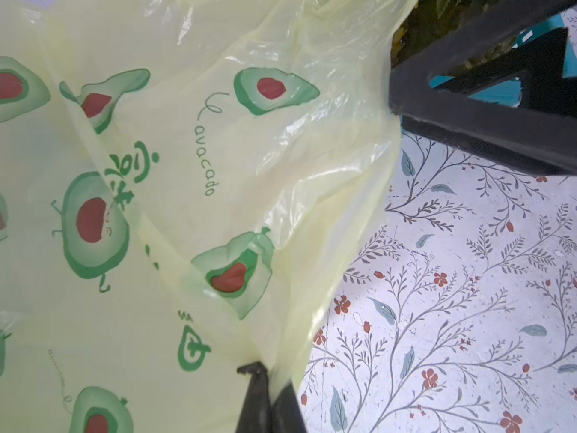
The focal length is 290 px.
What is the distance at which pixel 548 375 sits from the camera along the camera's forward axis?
0.870 ft

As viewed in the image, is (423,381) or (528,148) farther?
(423,381)

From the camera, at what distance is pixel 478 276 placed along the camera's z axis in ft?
0.957

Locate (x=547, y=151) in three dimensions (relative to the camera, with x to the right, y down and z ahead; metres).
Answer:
(0.076, -0.018, 0.088)

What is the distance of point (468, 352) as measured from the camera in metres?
0.266

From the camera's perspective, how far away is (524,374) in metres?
0.264

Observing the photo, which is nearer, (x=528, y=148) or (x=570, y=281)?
(x=528, y=148)

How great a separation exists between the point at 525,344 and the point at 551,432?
0.066 meters

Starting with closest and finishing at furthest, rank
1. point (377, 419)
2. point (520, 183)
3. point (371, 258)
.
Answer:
point (377, 419)
point (371, 258)
point (520, 183)

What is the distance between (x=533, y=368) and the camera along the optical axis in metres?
0.266

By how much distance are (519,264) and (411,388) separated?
16.5 cm

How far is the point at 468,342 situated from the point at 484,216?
0.126m

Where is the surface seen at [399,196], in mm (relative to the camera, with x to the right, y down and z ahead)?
(118, -20, 314)

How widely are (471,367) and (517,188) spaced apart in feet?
0.628

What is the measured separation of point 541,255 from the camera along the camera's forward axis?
0.998 ft

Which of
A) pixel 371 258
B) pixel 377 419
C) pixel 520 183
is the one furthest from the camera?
pixel 520 183

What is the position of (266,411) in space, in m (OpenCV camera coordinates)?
(-0.006, 0.048, 0.073)

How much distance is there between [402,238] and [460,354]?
0.110 metres

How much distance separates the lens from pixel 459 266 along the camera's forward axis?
0.294m

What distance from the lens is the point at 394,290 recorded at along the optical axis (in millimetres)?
280

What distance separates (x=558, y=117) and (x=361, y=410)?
0.240m

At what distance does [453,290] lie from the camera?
0.285 m

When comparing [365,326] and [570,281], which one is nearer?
[365,326]
